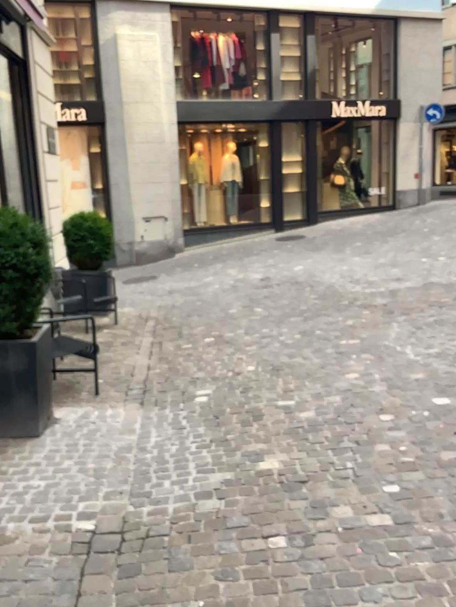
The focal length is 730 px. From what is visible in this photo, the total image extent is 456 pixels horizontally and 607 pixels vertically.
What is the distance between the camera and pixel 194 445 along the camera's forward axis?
13.3 ft

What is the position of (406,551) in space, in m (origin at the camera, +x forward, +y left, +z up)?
(2.68, -0.66, -0.92)

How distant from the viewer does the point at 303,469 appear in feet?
11.7

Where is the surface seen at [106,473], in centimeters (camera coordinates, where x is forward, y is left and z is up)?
(374, 63, -88)

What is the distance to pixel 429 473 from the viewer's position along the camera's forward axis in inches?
132

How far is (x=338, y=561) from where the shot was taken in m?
2.65

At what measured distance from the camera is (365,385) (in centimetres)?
486

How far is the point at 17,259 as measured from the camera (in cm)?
430

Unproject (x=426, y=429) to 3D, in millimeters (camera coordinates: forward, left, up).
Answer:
(3947, -1072, -680)

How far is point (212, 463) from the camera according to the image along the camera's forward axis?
3.78 meters

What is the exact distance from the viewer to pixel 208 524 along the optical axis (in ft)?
10.0

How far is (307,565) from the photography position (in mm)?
2639
